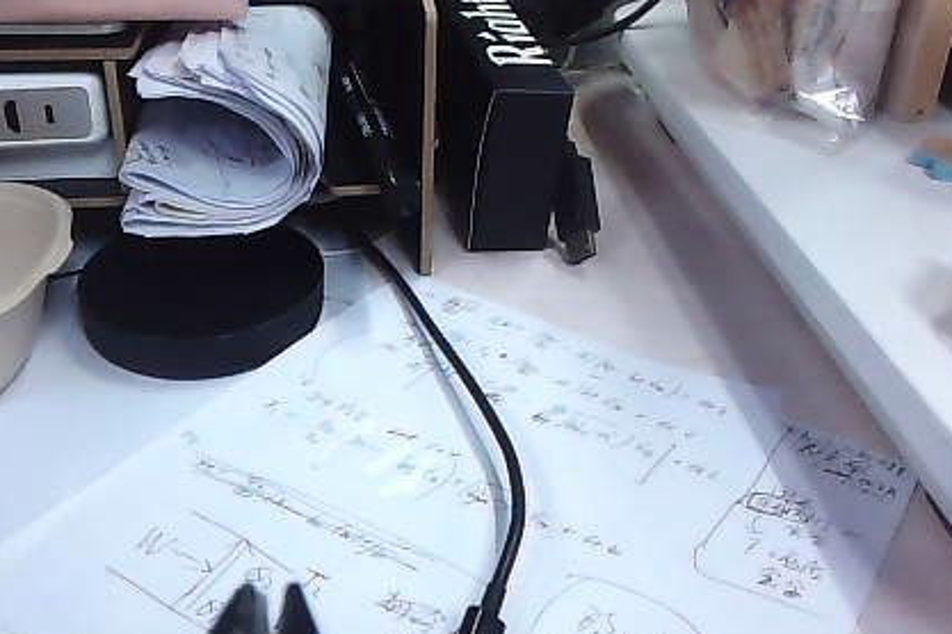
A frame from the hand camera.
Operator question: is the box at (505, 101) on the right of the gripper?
Yes
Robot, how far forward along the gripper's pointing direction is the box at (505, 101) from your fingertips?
Roughly 0.339 m
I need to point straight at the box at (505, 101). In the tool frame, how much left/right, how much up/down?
0.059 m right; 0.119 m down
